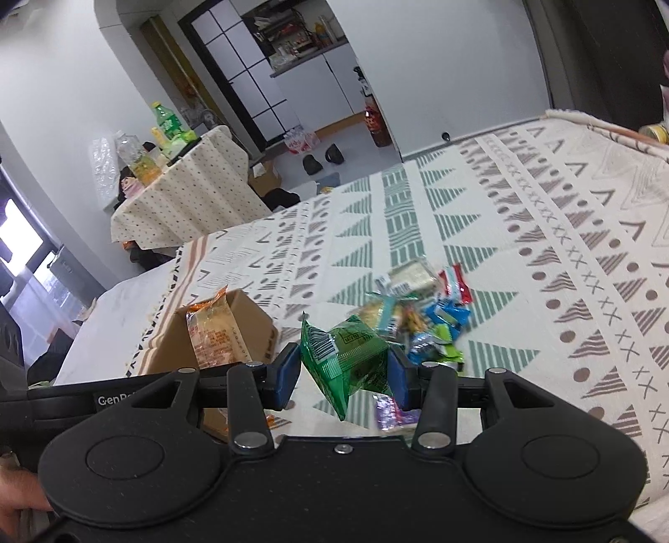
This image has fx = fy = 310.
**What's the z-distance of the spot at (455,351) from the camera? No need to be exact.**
Maybe 28cm.

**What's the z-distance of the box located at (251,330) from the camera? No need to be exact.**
Maybe 39cm.

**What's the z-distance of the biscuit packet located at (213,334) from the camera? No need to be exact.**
Maybe 20cm.

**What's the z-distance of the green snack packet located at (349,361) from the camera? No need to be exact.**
Maybe 13cm.

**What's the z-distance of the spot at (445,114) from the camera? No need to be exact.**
Maybe 138cm.

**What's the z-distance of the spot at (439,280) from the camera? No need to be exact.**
Maybe 38cm.

